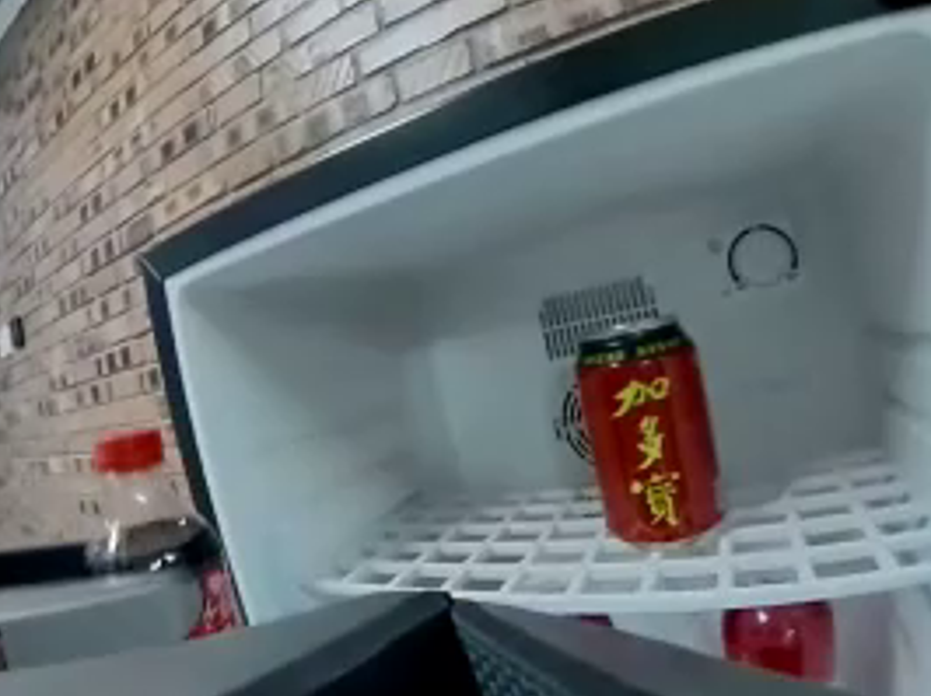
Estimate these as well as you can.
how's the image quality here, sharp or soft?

It's somewhat soft and blurry, though the large characters are still readable.

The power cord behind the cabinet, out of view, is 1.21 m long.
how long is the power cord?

1.21 m

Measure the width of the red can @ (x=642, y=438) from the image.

roughly 6.0 centimeters

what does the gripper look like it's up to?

It seems to be placing a drink in a small fridge or taking one out.

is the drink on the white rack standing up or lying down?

Standing upright

